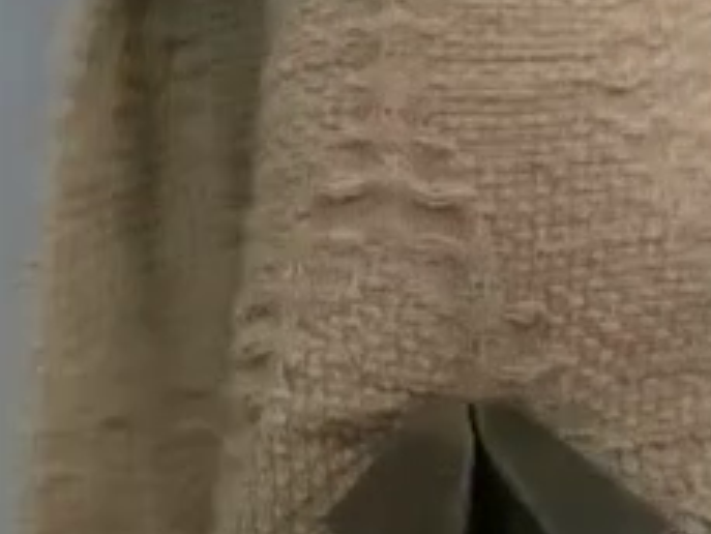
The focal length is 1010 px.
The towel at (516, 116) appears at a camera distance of 11.5 centimeters.
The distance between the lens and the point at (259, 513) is 10.0 centimeters.
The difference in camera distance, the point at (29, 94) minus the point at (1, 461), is 2.3 centimeters.
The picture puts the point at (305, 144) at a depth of 11.3 centimeters.
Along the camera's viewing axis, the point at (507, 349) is 10.5 centimeters out.
